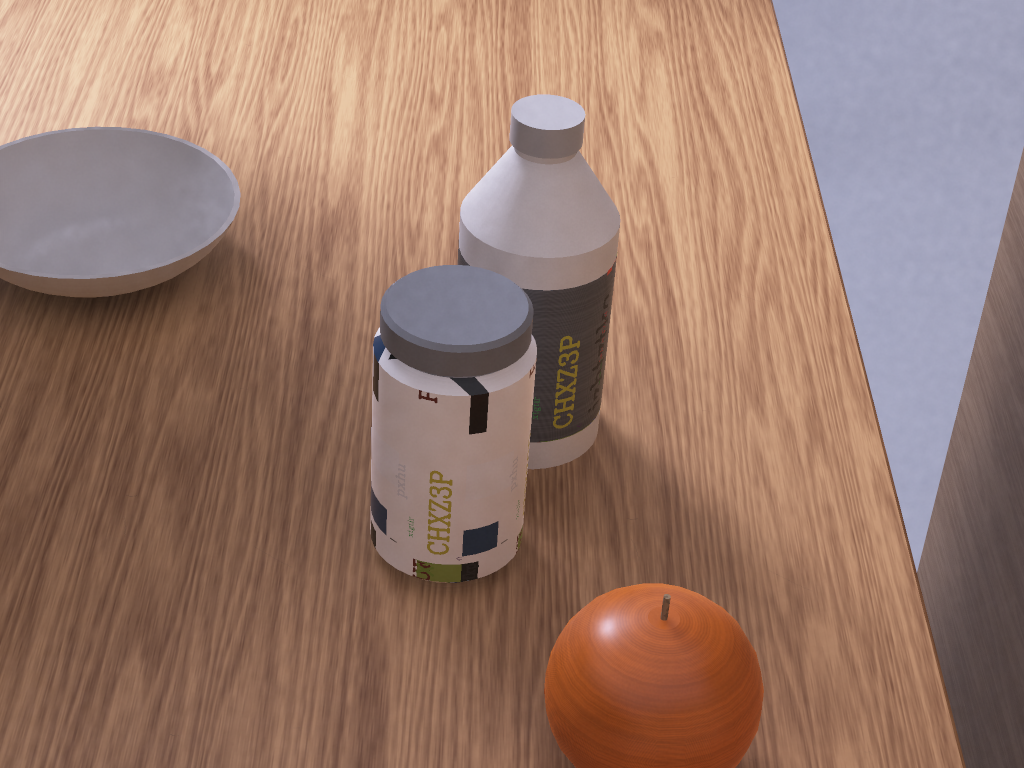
The distance from the camera to the bottle at pixel (x=555, y=261) is seventy-six centimetres.
The z-distance from the camera to the jar at pixel (x=451, y=422) is seventy centimetres.
The distance between the lens and the bowl at pixel (x=108, y=209) is ninety-six centimetres.
Between the jar at pixel (x=451, y=422) and the bowl at pixel (x=108, y=209), the distance is thirty-four centimetres.
The range offset of pixel (x=236, y=405) beyond pixel (x=694, y=670) is twenty-one centimetres.
Along the camera's viewing axis, pixel (x=480, y=541) is seventy-four centimetres out.
